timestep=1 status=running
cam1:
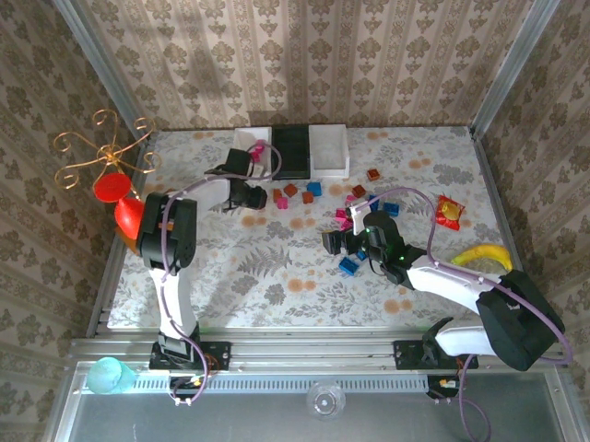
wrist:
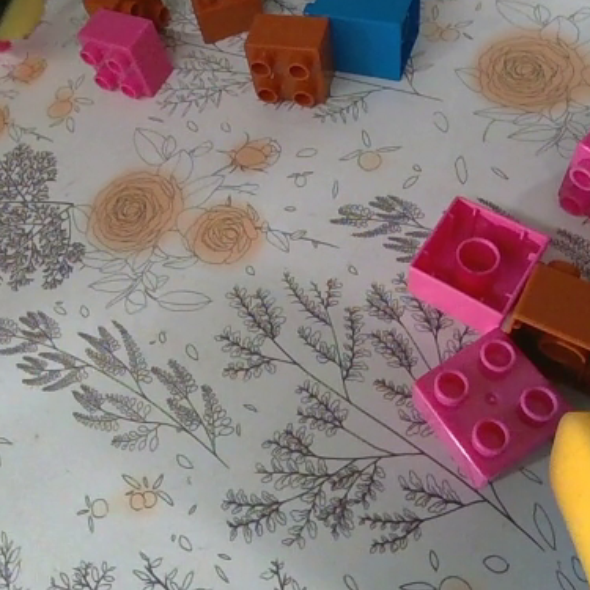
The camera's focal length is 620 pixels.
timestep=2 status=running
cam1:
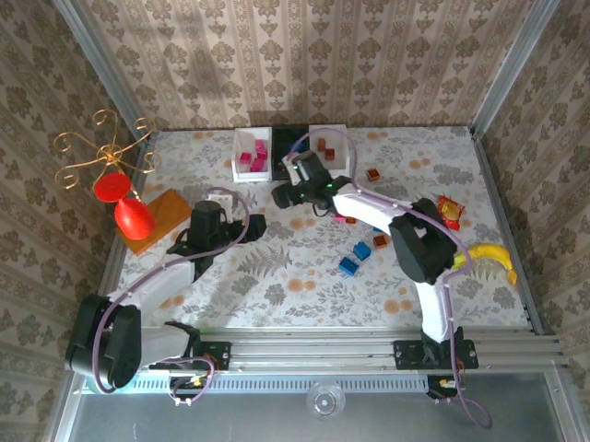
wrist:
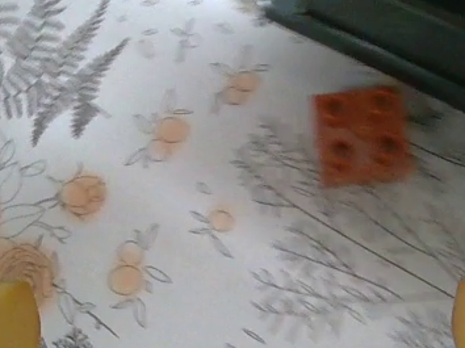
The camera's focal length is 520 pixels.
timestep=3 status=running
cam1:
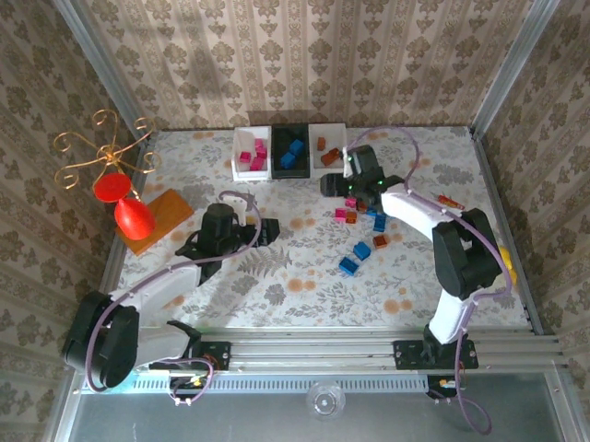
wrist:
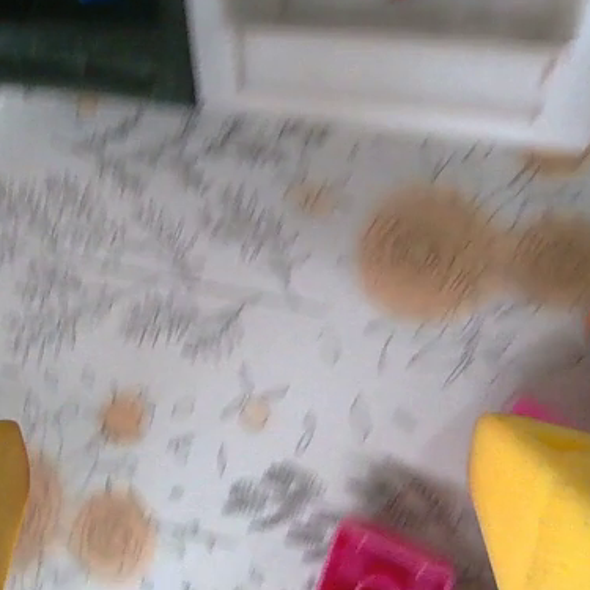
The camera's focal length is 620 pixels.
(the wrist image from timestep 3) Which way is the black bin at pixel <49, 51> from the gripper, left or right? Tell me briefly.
Left, that's it.
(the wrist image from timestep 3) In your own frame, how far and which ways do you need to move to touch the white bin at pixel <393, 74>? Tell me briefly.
Should be 0.045 m to the right, 0.032 m up and 0.113 m forward.
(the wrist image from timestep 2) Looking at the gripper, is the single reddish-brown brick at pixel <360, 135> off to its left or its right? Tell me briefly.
Right, that's it.
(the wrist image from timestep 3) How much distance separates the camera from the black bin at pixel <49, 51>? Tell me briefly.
The depth is 0.223 m.
